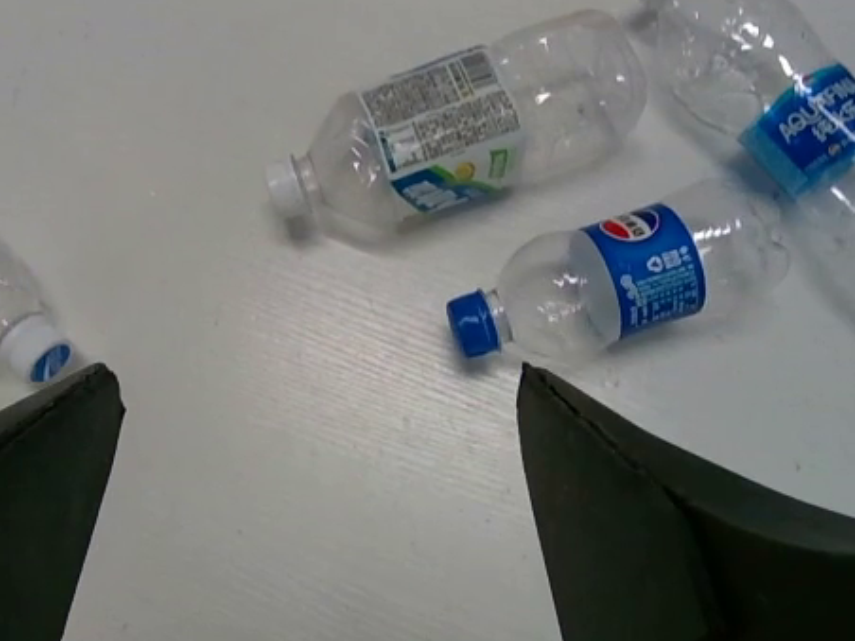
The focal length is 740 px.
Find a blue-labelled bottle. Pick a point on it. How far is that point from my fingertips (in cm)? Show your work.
Where the fingertips would meet: pixel (317, 385), depth ~ 14.9 cm
Blue-labelled bottle: pixel (695, 254), depth ~ 33.6 cm
Forward = object depth - fingertip depth = 33.6 - 14.9 = 18.7 cm
Right of the fingertips ~ 16.4 cm
Down from the fingertips ~ -3.9 cm
Distance = sqrt(forward**2 + right**2 + down**2) = sqrt(18.7**2 + 16.4**2 + (-3.9)**2) = 25.2 cm
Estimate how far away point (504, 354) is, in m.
0.378
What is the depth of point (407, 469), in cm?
37.3
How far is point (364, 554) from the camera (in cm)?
36.3
